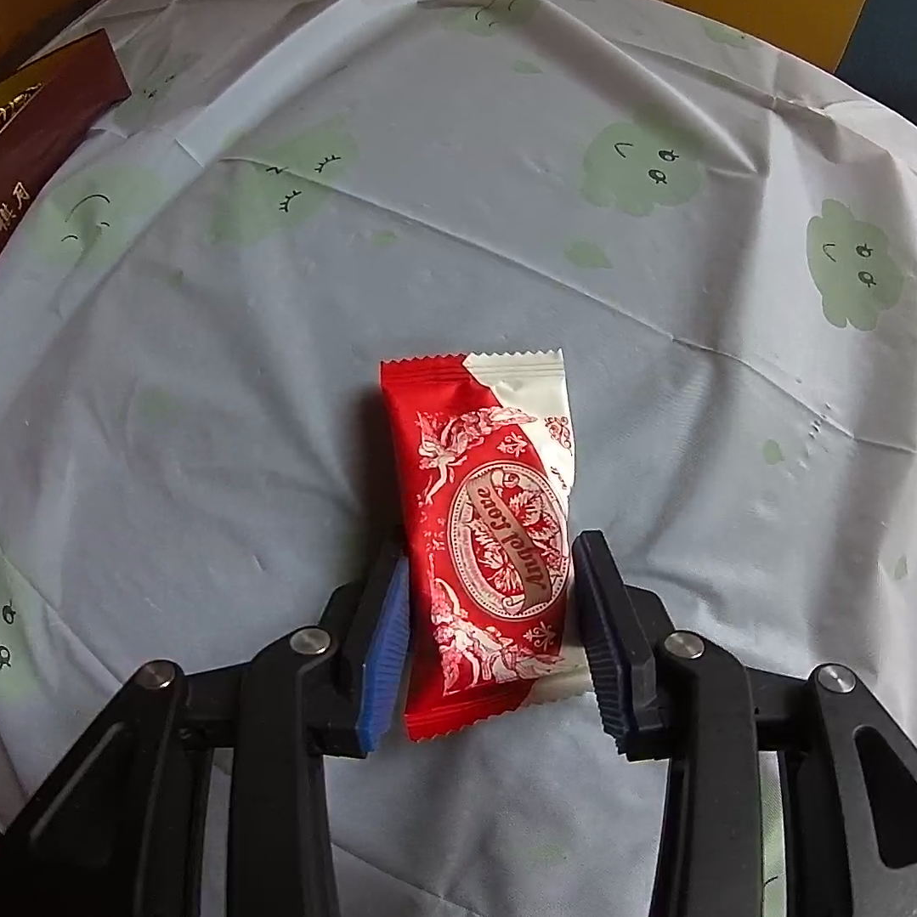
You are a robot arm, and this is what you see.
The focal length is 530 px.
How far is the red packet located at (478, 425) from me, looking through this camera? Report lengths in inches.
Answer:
4.7 in
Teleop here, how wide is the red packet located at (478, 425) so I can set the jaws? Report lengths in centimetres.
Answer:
3.4 cm
